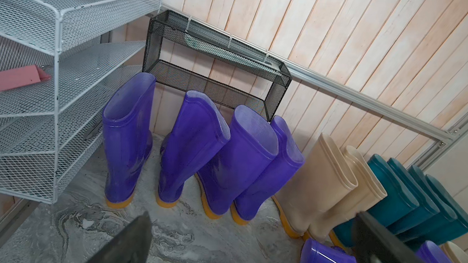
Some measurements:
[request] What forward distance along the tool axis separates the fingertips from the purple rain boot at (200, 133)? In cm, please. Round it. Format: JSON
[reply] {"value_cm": 32}
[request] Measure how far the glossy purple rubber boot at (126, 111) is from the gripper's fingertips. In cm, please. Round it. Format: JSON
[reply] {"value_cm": 33}
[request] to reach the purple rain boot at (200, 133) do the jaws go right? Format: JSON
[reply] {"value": false}
